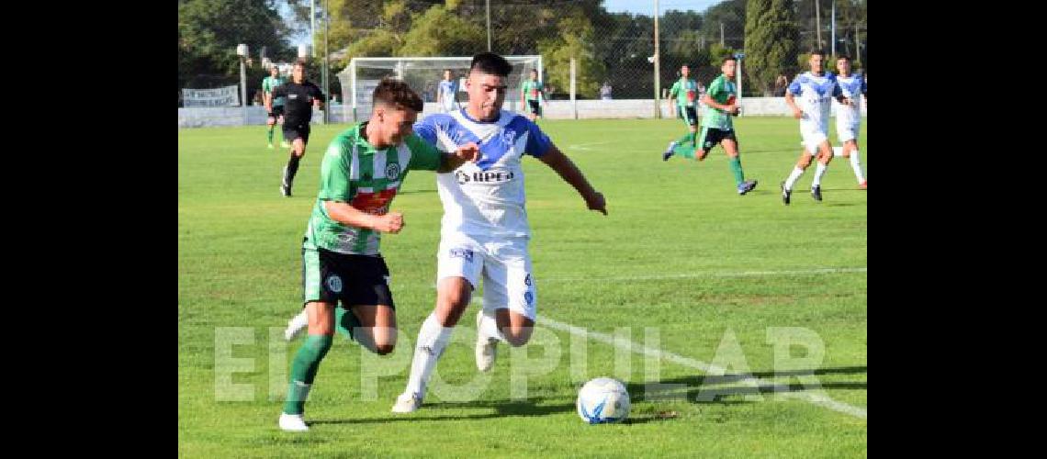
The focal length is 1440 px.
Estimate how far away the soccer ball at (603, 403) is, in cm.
762.9
